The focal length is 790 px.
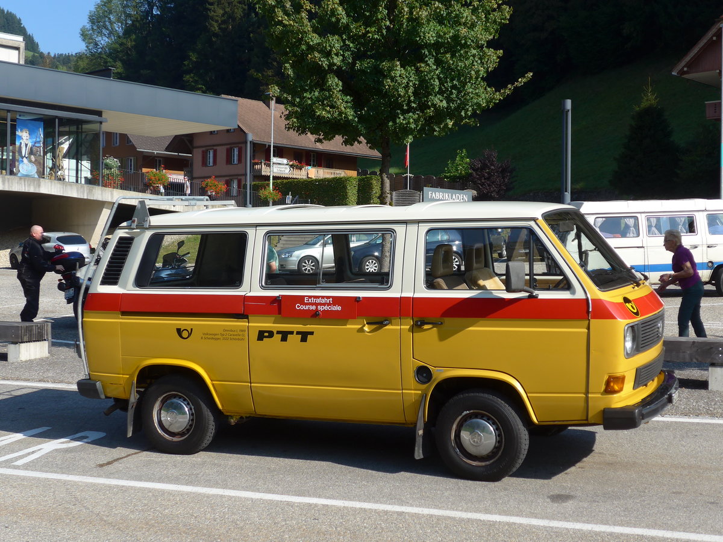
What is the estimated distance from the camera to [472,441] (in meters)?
5.91

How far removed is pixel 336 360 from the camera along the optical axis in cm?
622

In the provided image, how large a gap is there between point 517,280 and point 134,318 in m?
3.36

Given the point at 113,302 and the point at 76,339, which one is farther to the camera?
the point at 76,339

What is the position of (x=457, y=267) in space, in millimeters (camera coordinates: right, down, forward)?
(751, -26, 6172)

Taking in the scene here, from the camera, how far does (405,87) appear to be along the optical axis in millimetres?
16281

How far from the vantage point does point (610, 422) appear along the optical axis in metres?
5.54

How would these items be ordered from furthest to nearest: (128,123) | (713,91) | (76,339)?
1. (713,91)
2. (128,123)
3. (76,339)

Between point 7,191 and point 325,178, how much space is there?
22.3m

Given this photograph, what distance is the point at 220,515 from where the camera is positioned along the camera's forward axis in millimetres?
5336

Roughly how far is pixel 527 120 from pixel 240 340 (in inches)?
2842

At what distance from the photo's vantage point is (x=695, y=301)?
1046cm

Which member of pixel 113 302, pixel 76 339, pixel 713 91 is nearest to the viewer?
pixel 113 302

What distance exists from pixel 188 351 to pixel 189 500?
141 centimetres

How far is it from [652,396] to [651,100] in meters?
47.0

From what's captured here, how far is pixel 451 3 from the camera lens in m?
16.6

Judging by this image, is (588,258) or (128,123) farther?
(128,123)

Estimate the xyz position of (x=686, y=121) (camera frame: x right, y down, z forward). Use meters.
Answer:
(24.39, -11.19, 59.22)

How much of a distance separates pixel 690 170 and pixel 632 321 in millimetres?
43376

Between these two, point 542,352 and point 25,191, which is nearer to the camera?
point 542,352

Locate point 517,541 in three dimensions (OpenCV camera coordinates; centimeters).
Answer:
(94, 162, 475)

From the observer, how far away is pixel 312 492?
5.79 meters

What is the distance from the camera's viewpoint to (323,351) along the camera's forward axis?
625cm
